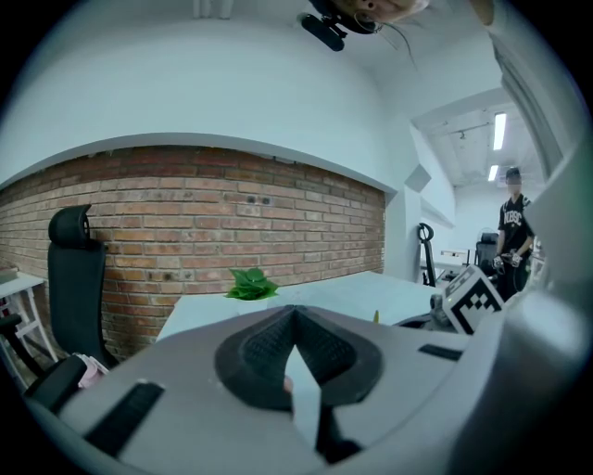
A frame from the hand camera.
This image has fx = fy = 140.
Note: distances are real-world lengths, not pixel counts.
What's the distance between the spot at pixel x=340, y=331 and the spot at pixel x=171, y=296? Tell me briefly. Best guess: 739 millimeters.
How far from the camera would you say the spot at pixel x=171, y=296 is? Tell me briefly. Estimated at 473 millimeters.
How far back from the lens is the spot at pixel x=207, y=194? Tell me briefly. Looks like 543 millimeters.
